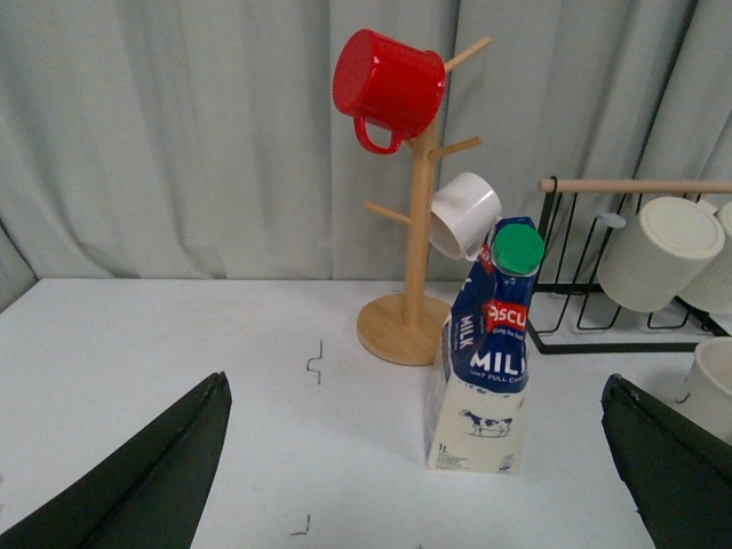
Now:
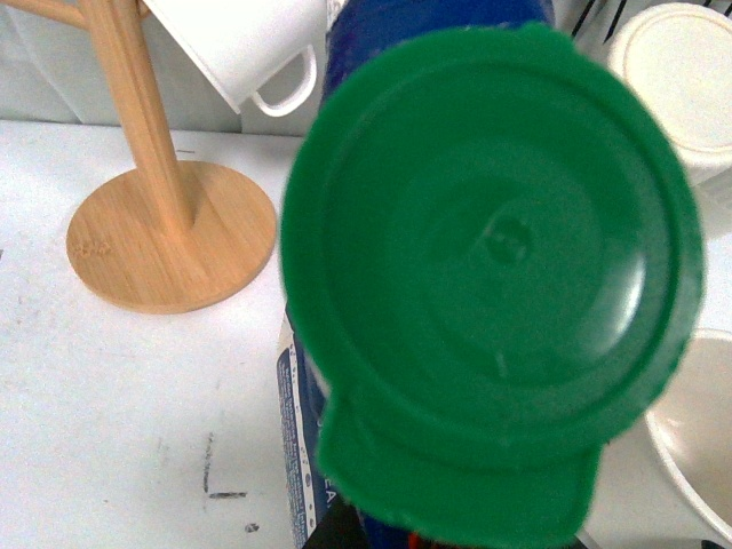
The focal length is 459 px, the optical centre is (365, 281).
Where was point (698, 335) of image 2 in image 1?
[725, 345]
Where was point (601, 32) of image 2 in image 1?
[633, 209]
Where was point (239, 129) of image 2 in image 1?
hidden
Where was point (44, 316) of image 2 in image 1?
[355, 368]
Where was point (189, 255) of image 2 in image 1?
[425, 336]
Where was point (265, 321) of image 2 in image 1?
hidden
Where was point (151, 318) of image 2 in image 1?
[411, 368]
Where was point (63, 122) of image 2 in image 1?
[326, 278]
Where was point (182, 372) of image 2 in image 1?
hidden
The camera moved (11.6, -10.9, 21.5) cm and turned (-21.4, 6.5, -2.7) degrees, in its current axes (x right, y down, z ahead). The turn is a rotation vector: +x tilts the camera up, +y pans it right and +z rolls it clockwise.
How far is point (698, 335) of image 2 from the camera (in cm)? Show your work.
Match in image 1: (725, 345)
Lens distortion: small
With the camera's turn undone = (725, 345) rotated by (21.4, -6.5, 2.7) degrees = (652, 188)
Shift in y = 188 - 335 = -147 px
Pixels from centre = 188 - 281 = -93 px
Depth = (focal length × move down - pixels from centre × move ahead) / shift = (459 × (-10.9) - (-93) × 21.5) / (-147) = (-5003.1 - (-1999.5)) / (-147) = -3003.6 / (-147) = 20.4 cm
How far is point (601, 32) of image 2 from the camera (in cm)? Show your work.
Match in image 1: (633, 209)
Lens distortion: small
With the camera's turn undone = (633, 209) rotated by (21.4, -6.5, 2.7) degrees = (604, 37)
Shift in y = 37 - 32 = 5 px, too small to triangulate
Depth by eye ≈ 27.0 cm
